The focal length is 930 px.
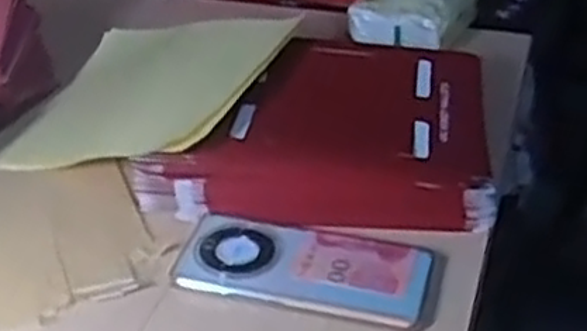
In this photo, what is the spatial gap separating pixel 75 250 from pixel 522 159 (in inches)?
30.77

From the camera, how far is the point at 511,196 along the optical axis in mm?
1263

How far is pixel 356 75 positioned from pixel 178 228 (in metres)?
0.207

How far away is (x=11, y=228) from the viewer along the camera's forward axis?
2.113ft

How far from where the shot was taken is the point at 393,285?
59.4cm

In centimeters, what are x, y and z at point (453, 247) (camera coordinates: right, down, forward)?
(11.1, 5.7, 64.4)

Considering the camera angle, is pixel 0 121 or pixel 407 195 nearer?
pixel 407 195

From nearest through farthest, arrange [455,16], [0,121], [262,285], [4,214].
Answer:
[262,285]
[4,214]
[0,121]
[455,16]

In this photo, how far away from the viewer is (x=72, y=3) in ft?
3.182

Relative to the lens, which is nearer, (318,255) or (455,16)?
(318,255)

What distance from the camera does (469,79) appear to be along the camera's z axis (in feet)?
2.504

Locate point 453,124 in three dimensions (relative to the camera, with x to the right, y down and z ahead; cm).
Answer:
(12.0, -3.1, 69.6)

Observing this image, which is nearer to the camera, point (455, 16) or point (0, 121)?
point (0, 121)

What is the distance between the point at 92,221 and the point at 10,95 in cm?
15.1

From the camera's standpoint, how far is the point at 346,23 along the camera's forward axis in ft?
2.903

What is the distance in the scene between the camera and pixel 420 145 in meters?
0.670

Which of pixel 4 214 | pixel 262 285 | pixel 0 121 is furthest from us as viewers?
pixel 0 121

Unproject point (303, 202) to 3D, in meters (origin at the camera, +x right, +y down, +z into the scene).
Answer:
(0.007, 0.026, 0.654)

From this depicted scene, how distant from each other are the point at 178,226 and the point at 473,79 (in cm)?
27.5

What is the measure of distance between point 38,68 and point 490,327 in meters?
0.869

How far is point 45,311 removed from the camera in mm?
578

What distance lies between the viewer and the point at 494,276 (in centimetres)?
140.0

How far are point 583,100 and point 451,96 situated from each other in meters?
1.337
